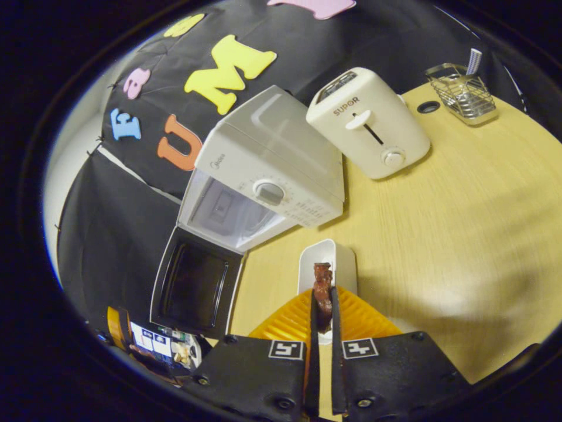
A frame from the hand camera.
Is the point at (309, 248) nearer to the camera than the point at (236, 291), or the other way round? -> the point at (309, 248)
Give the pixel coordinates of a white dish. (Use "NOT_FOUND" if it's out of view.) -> (326, 255)
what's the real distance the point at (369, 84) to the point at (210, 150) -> 21.6 centimeters
